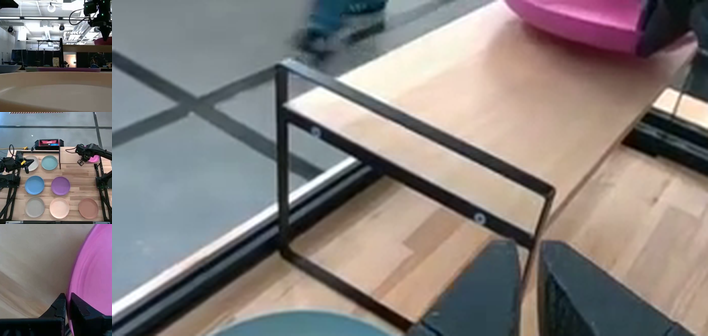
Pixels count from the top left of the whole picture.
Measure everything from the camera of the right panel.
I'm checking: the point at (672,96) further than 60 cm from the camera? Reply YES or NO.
YES
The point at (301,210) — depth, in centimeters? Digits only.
57.5
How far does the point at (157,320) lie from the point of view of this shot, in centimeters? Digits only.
47.5
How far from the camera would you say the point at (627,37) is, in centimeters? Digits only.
53.9
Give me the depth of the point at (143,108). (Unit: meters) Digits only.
2.299
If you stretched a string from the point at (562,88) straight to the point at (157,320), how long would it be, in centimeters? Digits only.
34.9
